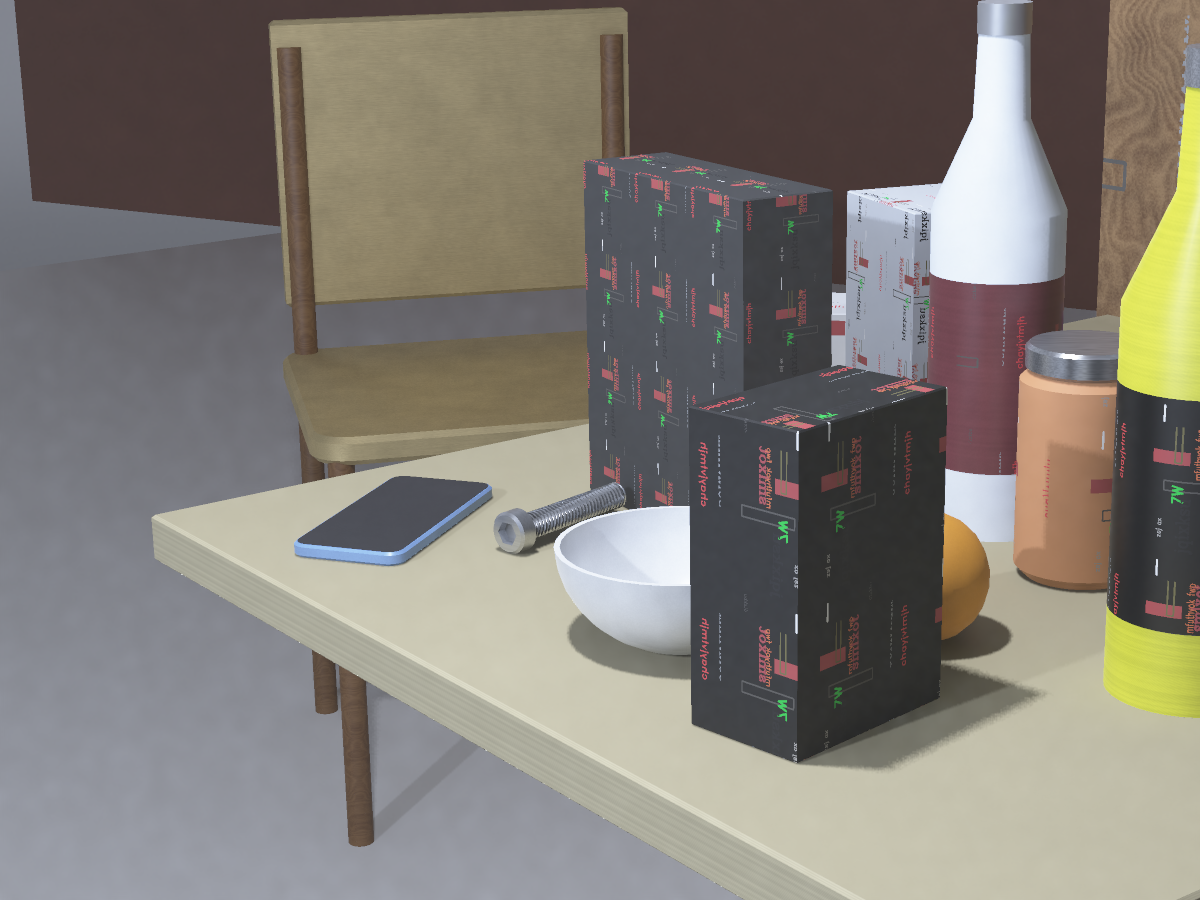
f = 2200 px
* **range to the jar at 1066,458:** 1.15m
* **camera-to-phone at 393,521 distance:** 1.29m
* **estimated depth of the box at 693,304:** 1.23m
* **the surface at 444,775 camera range:** 2.55m
* **camera-to-surface at 77,635 distance:** 3.02m
* **farthest of the surface at 1063,654 and the surface at 536,794:** the surface at 536,794
* **lens-to-surface at 206,773 distance:** 2.57m
